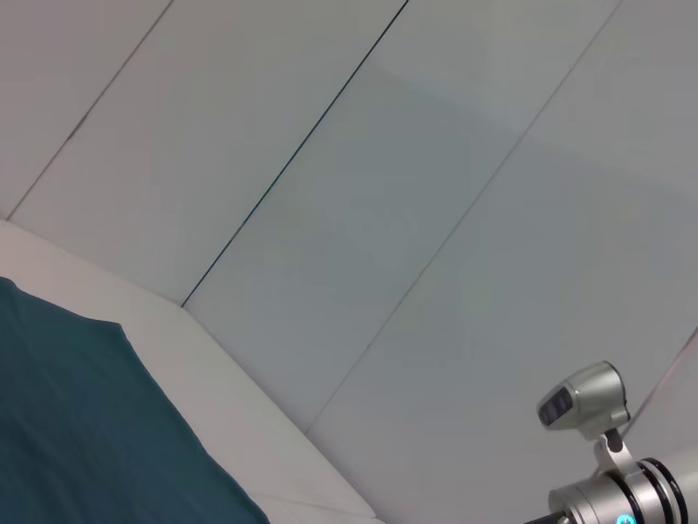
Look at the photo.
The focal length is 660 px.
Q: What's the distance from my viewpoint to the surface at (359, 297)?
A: ~109.4 cm
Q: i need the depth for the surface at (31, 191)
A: ~97.4 cm
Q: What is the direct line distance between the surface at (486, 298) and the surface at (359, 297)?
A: ~21.5 cm
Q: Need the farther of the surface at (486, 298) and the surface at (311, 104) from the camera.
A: The surface at (311, 104)
